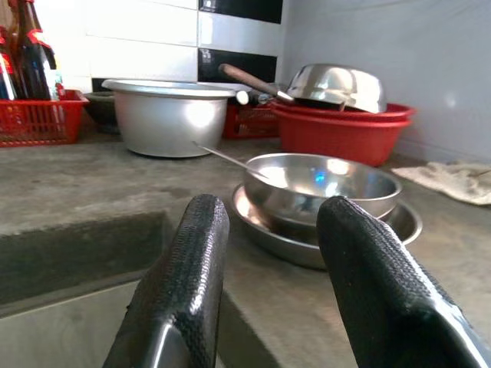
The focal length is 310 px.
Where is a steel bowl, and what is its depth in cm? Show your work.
Pixel: (340, 84)
Endpoints: (293, 78), (383, 93)
Apparent span = sqrt((383 - 293)^2 + (93 - 78)^2) = 91 px
True span: about 16.7 cm
Depth = focal length * true span / apparent span = 310 * 16.7 / 91 = 56.9 cm
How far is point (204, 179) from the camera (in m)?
0.47
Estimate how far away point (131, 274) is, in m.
0.36
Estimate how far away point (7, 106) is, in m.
0.52
